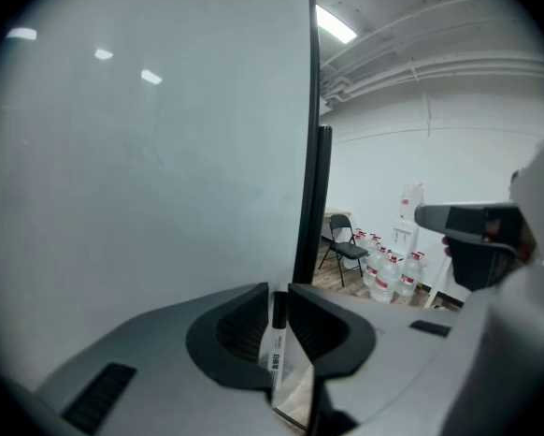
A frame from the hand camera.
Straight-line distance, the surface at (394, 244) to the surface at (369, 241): 38.5 centimetres.
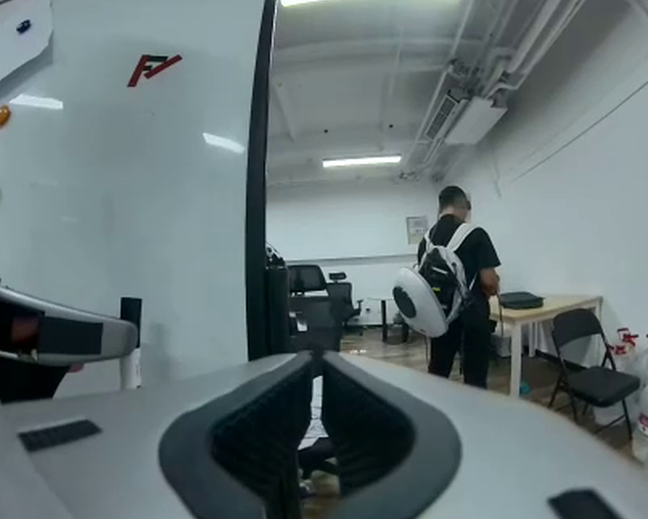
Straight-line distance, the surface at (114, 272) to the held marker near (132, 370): 10.6 centimetres.
